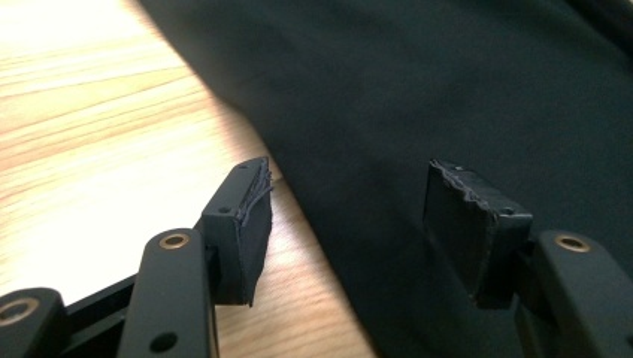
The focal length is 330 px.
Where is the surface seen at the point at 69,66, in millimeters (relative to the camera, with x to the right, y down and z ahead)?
(-90, -41, 117)

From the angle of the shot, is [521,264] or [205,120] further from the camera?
[205,120]

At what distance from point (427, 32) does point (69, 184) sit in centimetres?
15.4

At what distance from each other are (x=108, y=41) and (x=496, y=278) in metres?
0.152

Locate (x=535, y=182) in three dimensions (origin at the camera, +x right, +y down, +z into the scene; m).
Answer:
(0.086, 0.001, 0.127)

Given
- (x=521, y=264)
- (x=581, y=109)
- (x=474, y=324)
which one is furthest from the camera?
(x=581, y=109)

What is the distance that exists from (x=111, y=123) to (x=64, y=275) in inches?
2.01

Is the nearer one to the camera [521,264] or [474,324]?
[521,264]

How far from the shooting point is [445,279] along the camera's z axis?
0.318 ft

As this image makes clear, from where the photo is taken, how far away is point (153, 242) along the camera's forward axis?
0.211 feet

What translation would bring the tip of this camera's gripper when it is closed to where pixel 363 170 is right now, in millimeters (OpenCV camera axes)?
(5, -5, -6)

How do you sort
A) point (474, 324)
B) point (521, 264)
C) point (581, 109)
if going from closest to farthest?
point (521, 264) < point (474, 324) < point (581, 109)

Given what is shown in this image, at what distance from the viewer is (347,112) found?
4.51 inches

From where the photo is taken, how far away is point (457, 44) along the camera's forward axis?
0.496ft

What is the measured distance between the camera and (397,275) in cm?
9.5

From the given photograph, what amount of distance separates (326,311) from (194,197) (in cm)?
5.7

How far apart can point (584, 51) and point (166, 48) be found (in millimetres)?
206

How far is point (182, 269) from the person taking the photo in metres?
0.058

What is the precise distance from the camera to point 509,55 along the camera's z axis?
0.160 meters

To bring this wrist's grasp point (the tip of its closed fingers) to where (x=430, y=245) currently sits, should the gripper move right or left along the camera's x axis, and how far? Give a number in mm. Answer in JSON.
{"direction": "right", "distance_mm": 25}

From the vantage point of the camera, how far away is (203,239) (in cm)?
6.7

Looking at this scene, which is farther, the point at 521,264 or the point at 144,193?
the point at 144,193

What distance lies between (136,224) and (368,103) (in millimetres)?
89

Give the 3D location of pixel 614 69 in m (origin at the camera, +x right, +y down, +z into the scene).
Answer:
(0.156, -0.058, 0.169)

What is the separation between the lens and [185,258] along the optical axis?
6.0 cm

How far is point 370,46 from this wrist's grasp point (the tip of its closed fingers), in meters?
0.063

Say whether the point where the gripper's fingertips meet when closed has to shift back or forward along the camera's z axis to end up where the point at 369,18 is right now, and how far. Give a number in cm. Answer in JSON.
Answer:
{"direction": "forward", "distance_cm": 3.0}
